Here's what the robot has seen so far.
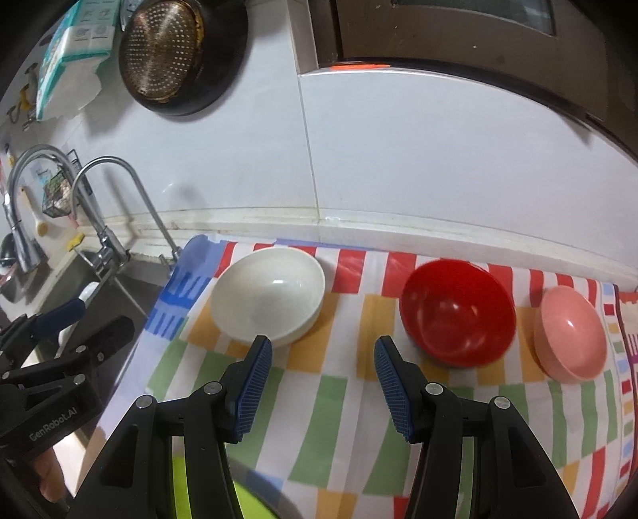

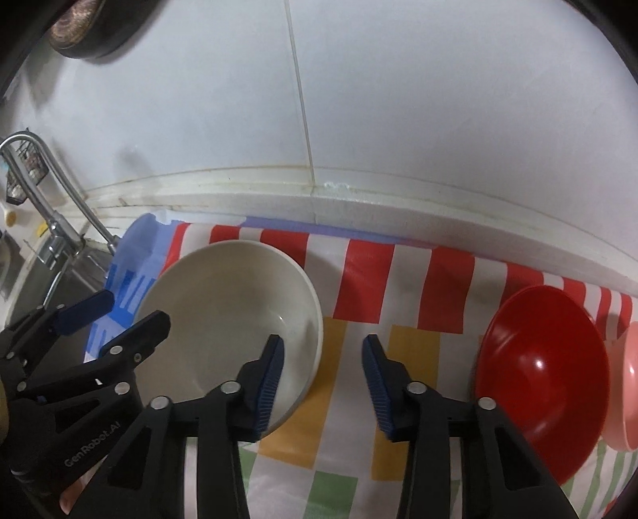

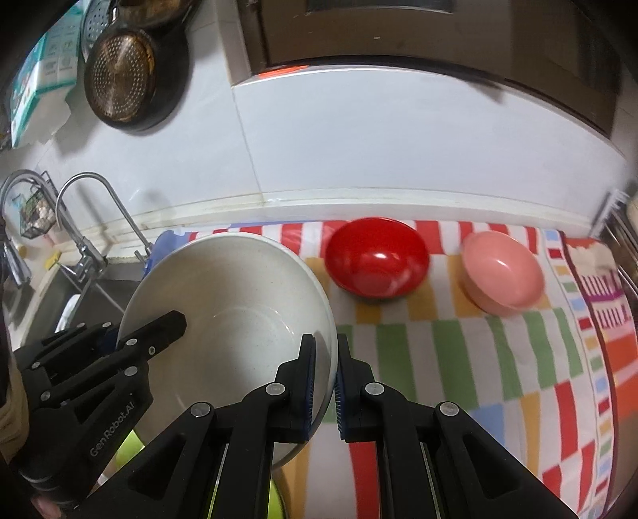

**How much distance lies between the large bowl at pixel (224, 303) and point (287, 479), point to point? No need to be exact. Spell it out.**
eighteen centimetres

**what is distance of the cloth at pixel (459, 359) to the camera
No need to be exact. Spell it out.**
twenty-four centimetres

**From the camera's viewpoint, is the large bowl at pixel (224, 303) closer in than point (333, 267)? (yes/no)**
yes

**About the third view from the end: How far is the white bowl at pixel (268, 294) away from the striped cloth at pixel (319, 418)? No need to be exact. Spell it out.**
sixteen centimetres

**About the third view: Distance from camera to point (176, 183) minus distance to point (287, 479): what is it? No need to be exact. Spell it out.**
nineteen centimetres

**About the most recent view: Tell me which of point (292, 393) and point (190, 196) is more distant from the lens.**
point (190, 196)

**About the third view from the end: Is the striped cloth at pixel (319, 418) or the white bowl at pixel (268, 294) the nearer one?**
the striped cloth

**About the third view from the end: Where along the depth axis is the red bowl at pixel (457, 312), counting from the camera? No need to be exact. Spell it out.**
twenty-four centimetres

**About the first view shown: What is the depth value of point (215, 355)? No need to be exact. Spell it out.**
twenty-six centimetres

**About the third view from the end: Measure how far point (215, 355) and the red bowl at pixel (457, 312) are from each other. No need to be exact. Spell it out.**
twenty-eight centimetres

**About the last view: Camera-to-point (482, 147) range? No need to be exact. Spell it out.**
twenty-seven centimetres

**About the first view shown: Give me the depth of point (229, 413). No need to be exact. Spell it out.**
seven centimetres

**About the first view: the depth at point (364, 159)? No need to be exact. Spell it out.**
twenty-six centimetres

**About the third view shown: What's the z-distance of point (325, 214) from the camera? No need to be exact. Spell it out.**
thirty-eight centimetres

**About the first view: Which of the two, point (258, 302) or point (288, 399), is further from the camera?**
point (258, 302)

